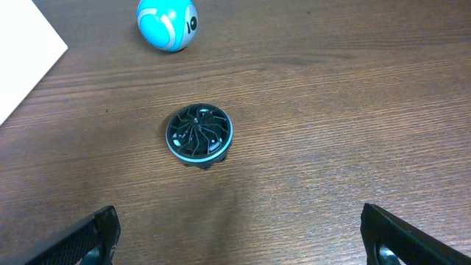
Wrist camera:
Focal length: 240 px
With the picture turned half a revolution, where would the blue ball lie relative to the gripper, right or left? right
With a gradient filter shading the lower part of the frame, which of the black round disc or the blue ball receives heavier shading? the black round disc
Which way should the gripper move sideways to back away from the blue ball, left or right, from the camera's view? right
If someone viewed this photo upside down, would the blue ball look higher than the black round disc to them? no
